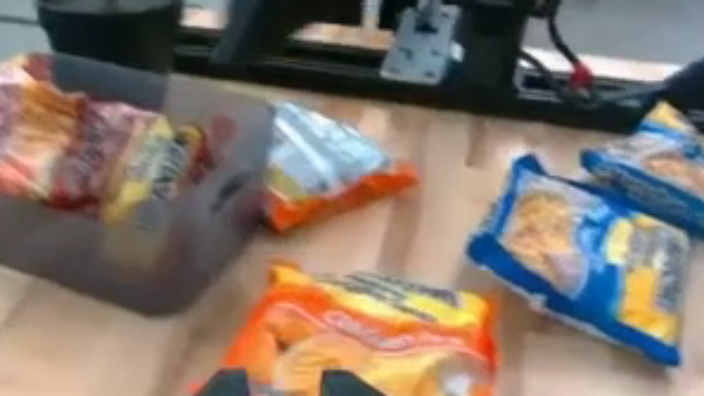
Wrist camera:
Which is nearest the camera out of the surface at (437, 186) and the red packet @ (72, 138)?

The red packet @ (72, 138)

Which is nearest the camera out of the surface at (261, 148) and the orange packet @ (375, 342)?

The orange packet @ (375, 342)

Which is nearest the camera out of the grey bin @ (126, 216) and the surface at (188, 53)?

The grey bin @ (126, 216)

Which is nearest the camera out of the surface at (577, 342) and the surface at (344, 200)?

The surface at (577, 342)

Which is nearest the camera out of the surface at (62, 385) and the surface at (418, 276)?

The surface at (62, 385)

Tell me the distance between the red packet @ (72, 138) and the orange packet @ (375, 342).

20.9 cm

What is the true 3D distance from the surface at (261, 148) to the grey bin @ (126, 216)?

10.0 cm

